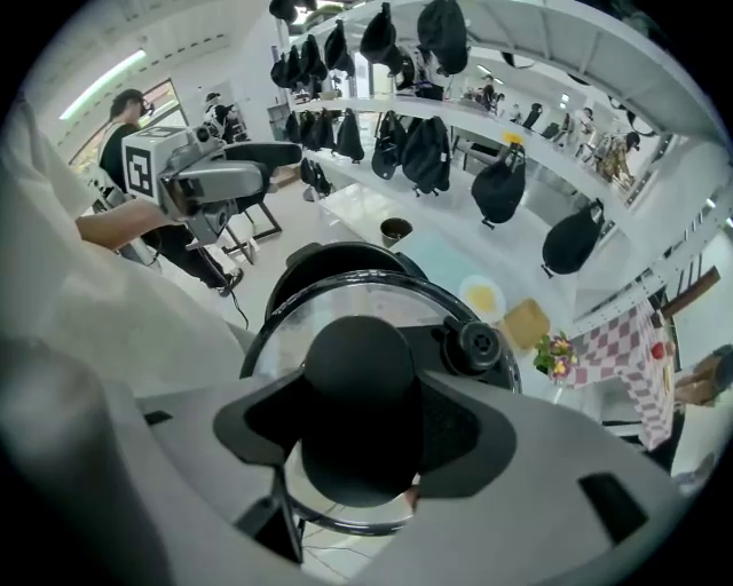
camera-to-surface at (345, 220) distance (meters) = 1.356
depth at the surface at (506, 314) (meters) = 0.404
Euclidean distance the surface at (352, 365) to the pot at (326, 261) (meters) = 0.227
